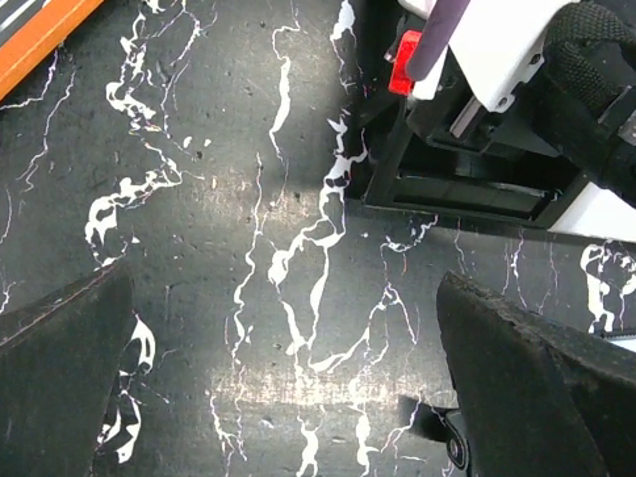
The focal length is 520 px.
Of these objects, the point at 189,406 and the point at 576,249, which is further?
the point at 576,249

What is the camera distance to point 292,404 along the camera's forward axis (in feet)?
1.02

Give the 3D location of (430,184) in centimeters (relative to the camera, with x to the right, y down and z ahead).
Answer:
(6.0, -2.9, 28.2)

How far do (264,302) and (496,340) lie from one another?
21.1 centimetres

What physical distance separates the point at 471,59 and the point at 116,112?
207mm

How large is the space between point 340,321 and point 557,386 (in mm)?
236

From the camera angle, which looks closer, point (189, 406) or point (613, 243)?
point (189, 406)

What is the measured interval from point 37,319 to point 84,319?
1.7cm

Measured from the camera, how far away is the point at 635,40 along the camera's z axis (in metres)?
0.19

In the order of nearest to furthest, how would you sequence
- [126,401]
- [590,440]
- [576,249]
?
[590,440] < [126,401] < [576,249]

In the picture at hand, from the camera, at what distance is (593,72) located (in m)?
0.20

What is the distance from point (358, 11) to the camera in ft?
1.08

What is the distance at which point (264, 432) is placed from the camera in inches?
12.03

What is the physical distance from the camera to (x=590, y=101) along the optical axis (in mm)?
202

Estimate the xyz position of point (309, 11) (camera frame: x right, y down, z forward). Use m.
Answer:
(-0.005, -0.145, 0.321)

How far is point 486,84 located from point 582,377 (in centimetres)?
13.1

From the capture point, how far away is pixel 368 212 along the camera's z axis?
326 millimetres

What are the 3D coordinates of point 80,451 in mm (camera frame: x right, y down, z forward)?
(-53, 47, 114)

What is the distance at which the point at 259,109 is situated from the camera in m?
0.31

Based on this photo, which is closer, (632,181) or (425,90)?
(425,90)

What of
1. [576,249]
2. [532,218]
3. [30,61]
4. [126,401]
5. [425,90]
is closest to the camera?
[425,90]

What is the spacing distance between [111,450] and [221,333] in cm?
8.8

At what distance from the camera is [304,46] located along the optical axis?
1.048 ft
